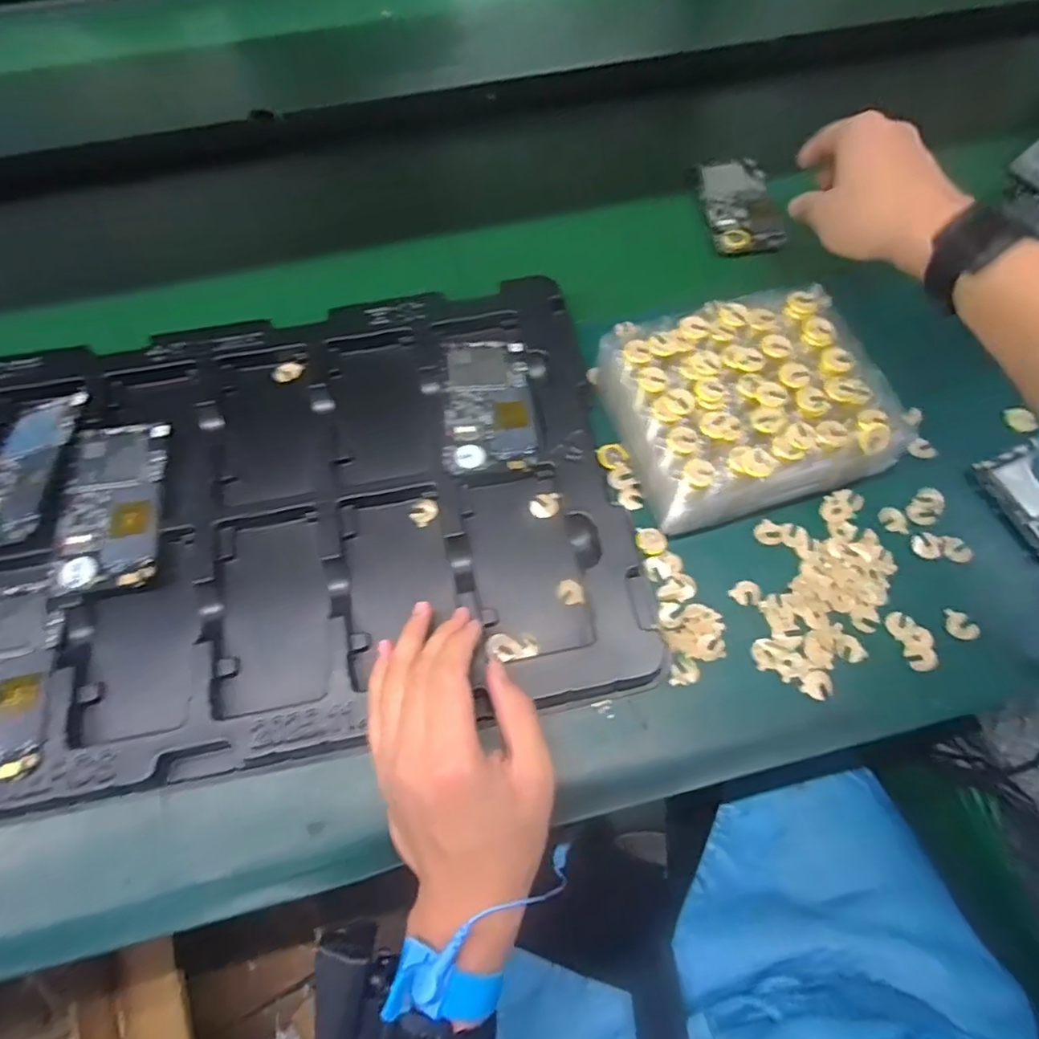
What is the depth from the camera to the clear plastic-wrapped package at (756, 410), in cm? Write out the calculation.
Edge pixels: (620, 439), (875, 363)
Actual size across the view ≈ 19.0 cm
Size in pixels = √((875 − 620)² + (439 − 363)²) = 266 px
Focal length ≈ 600 px
Distance from the camera = focal length × actual size / size in pixels = 600 × 19.0 / 266 = 42.9 cm
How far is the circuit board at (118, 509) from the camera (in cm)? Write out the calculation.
Edge pixels: (118, 426), (103, 591)
Actual size across the view ≈ 11.4 cm
Size in pixels = √((118 − 103)² + (591 − 426)²) = 166 px
Distance from the camera = focal length × actual size / size in pixels = 600 × 11.4 / 166 = 41.2 cm
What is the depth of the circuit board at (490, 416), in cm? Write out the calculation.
Edge pixels: (489, 340), (489, 470)
Actual size across the view ≈ 9.7 cm
Size in pixels = 470 − 340 = 130 px
Distance from the camera = focal length × actual size / size in pixels = 600 × 9.7 / 130 = 44.8 cm
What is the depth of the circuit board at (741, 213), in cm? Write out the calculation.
Edge pixels: (724, 161), (755, 254)
Actual size across the view ≈ 9.0 cm
Size in pixels = √((755 − 724)² + (254 − 161)²) = 98 px
Distance from the camera = focal length × actual size / size in pixels = 600 × 9.0 / 98 = 55.1 cm
